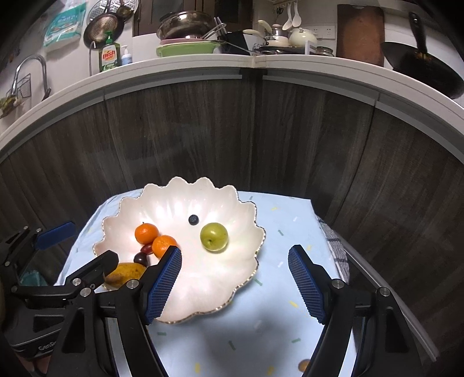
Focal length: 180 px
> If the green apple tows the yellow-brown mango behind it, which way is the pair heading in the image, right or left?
Right
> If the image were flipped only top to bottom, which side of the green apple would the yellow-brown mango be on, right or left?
Left
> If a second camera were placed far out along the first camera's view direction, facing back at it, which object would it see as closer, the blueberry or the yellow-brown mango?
The blueberry
